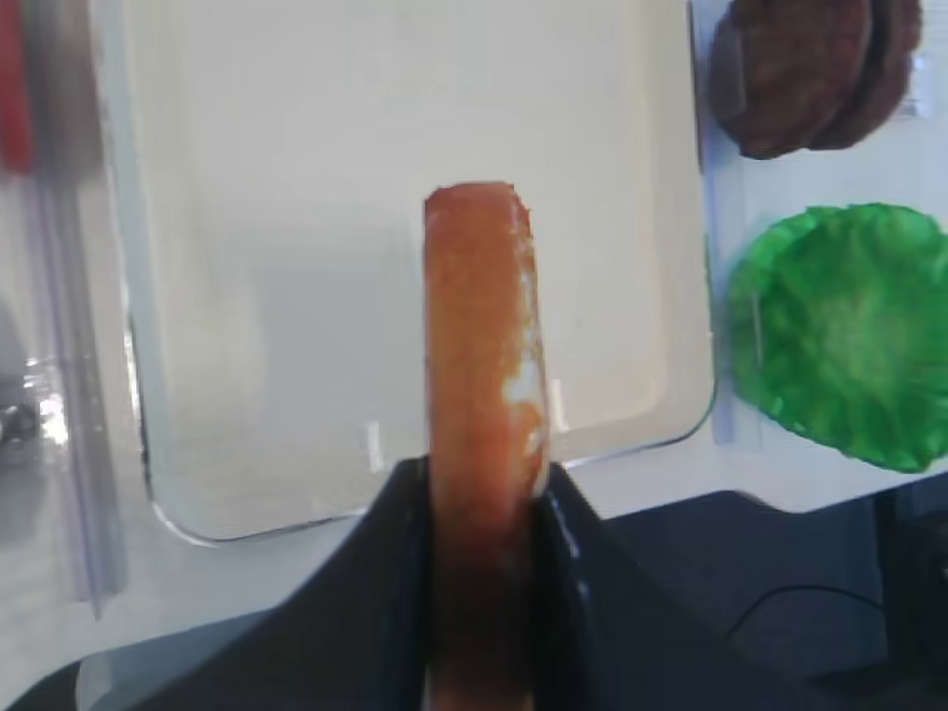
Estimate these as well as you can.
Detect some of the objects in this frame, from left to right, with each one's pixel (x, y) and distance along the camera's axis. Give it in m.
1. white plastic tray: [274, 163], 0.291 m
2. dark brown cookie: [782, 71], 0.321 m
3. dark brown cookie: [885, 82], 0.304 m

